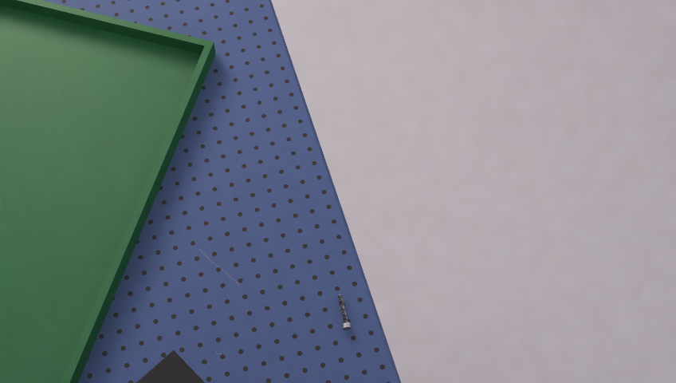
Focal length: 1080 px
Input: What's the camera's distance to the bolt @ (x=346, y=323)?
Output: Around 0.663 m.
Input: What's the camera's distance to point (x=13, y=332)?
Output: Around 0.664 m.
Input: What's the camera's distance to point (x=139, y=27)?
Output: Around 0.758 m.
Input: What's the camera's distance to point (x=85, y=227)?
Output: Around 0.698 m.
